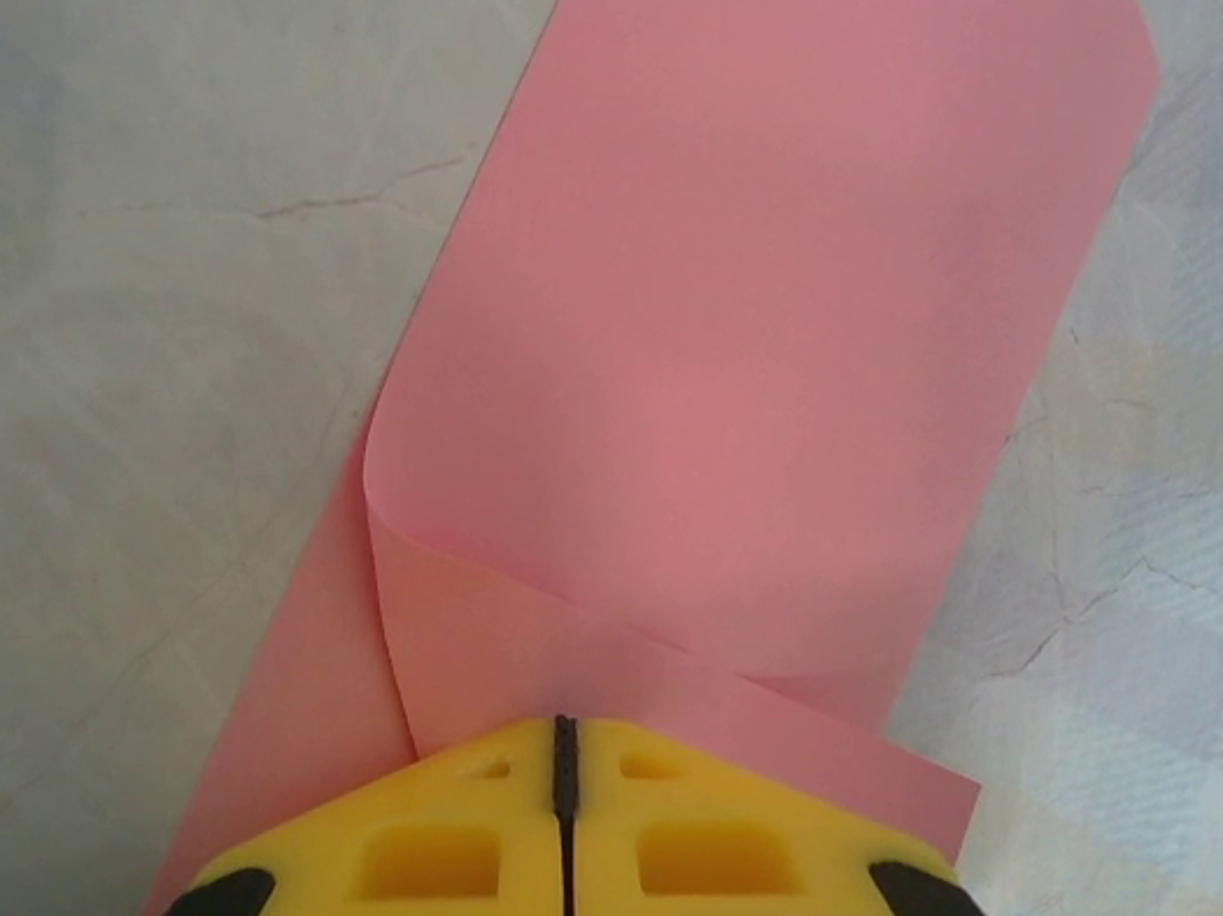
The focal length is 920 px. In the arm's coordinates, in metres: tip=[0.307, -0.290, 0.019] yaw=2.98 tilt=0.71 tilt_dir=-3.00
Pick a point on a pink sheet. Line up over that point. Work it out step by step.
Pink sheet: at (667, 476)
Spot straight below the gripper: (552, 759)
Gap right in the picture ≈ 0.015 m
Gap up in the picture ≈ 0.028 m
Picture right, in the arm's axes = (cos(yaw), sin(yaw)) = (cos(2.98), sin(2.98)) = (-0.987, 0.161)
Picture up, in the arm's axes = (-sin(yaw), cos(yaw)) = (-0.161, -0.987)
Move = gap right × picture right + gap up × picture up = 0.015 × (-0.987, 0.161) + 0.028 × (-0.161, -0.987) = (-0.019, -0.025) m
Goal = tip + move = (0.307, -0.290) + (-0.019, -0.025) = (0.288, -0.315) m
Distance to move = √((-0.019)² + (-0.025)²) = 0.031 m
Lined up already (within 0.02 m)? 0.031 ≥ 0.02, so no
